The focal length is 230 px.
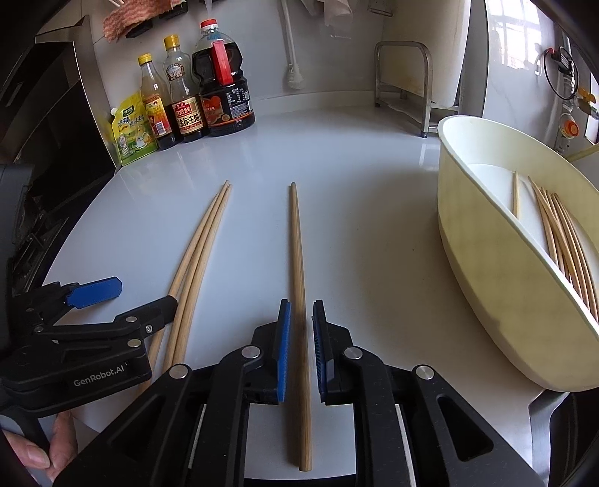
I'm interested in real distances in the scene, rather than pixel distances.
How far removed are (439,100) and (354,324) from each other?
33.8 cm

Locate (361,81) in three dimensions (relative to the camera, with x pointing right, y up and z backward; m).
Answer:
(0.139, 0.402, -0.406)

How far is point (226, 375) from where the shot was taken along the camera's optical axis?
64 mm

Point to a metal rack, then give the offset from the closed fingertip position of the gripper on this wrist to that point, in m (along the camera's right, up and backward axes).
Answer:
(406, 86), offset (0.192, 0.344, -0.174)

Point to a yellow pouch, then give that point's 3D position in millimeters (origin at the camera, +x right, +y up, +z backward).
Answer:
(131,129), at (-423, 314, -393)

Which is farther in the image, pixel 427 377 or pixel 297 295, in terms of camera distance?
pixel 297 295

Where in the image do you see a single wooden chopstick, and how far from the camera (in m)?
(298, 255), 0.169 m

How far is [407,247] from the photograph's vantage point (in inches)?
6.46

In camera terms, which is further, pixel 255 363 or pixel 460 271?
pixel 460 271

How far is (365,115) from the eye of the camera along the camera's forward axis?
39.3 centimetres

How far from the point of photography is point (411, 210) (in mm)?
191

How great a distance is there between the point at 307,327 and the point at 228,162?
0.265 meters

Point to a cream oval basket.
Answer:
(483, 262)

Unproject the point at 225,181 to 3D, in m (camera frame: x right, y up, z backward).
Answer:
(-0.088, 0.087, -0.252)

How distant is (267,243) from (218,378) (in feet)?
0.425

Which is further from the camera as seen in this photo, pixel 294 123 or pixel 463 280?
pixel 294 123

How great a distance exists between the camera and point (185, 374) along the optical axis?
6.2 centimetres

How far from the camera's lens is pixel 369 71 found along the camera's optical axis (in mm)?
385

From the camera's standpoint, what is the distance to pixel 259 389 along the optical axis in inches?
2.55

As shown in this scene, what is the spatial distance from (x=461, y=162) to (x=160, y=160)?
0.493m

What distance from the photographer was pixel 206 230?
196mm
